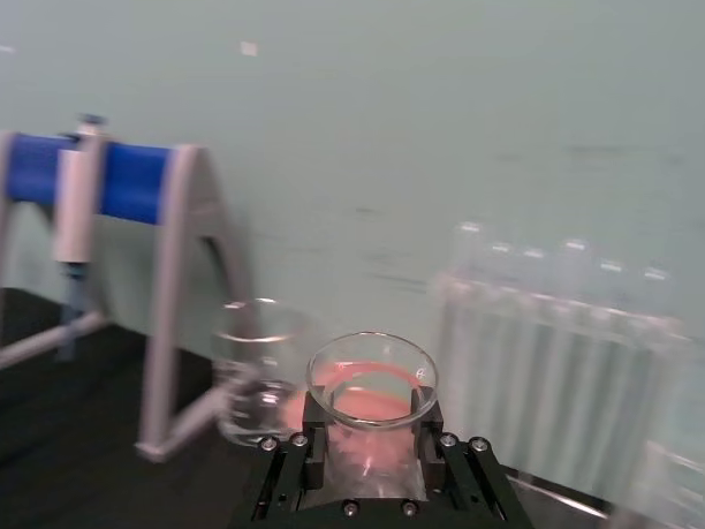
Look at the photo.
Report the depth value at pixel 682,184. Around 298 millimeters.
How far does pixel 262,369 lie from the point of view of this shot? The camera is 402 millimeters from pixel 262,369.
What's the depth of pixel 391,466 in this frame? About 144 millimeters.
